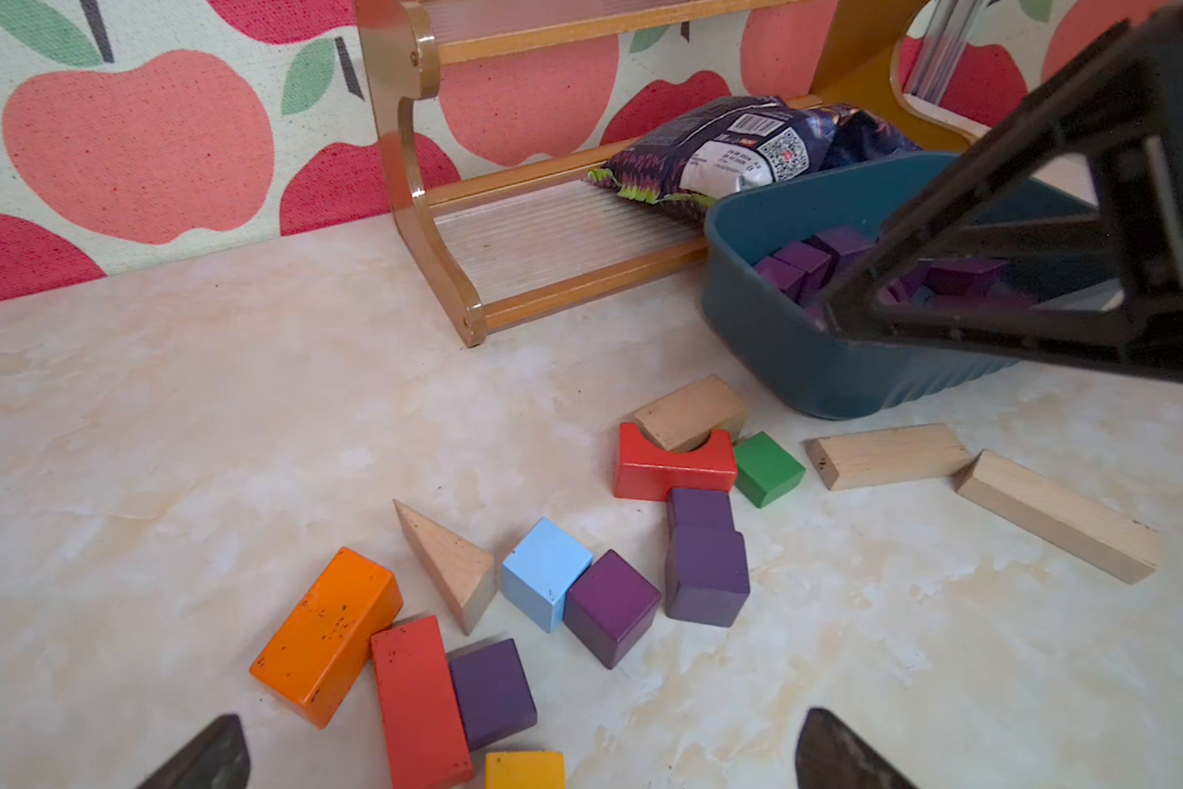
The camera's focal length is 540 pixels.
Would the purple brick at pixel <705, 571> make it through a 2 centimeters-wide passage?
no
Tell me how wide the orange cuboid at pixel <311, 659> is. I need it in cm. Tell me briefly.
The orange cuboid at pixel <311, 659>: about 3.8 centimeters.
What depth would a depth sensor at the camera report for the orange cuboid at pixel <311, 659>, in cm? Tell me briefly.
Approximately 21.5 centimeters.
